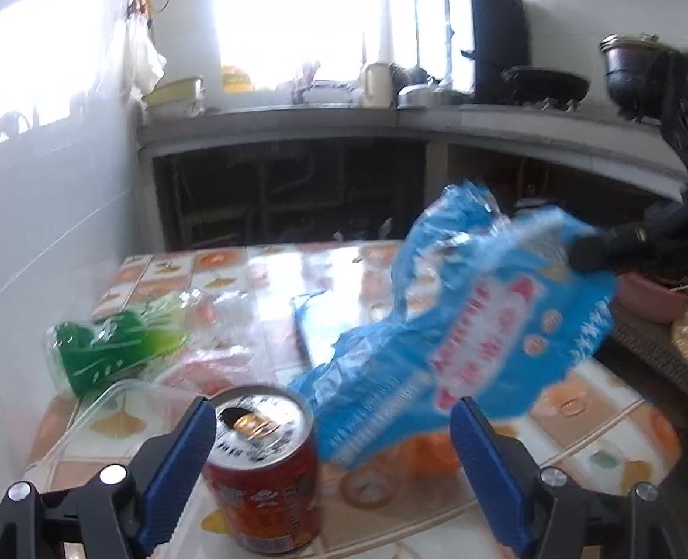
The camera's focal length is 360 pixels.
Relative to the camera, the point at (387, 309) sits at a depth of 44 cm.
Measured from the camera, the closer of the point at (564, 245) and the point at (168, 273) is the point at (564, 245).
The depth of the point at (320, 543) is 17 cm.
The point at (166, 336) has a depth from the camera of 31 cm.
